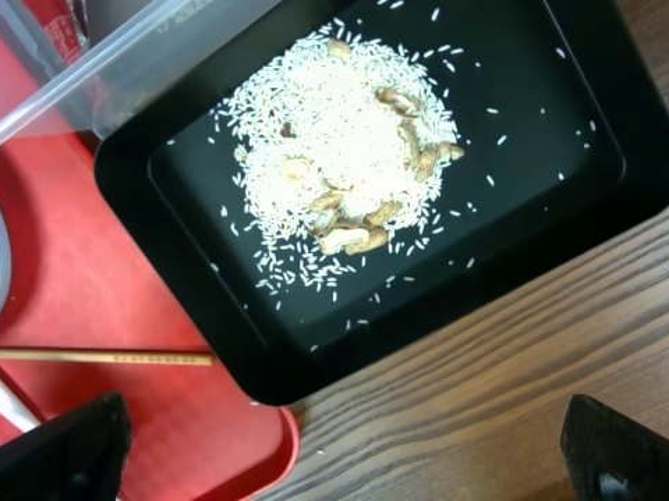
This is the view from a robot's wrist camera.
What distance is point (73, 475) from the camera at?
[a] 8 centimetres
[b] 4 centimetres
[a]
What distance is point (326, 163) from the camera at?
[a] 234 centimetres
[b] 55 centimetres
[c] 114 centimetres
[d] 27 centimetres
[d]
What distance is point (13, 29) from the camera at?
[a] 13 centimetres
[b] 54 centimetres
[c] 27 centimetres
[c]
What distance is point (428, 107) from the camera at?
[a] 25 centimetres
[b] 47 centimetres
[a]
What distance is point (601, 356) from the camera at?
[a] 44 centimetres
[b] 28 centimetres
[b]
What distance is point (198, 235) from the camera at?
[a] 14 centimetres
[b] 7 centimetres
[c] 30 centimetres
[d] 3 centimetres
[c]
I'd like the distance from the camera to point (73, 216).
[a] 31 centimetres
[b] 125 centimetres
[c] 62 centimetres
[a]
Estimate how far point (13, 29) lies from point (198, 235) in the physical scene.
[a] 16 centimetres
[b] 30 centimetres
[a]
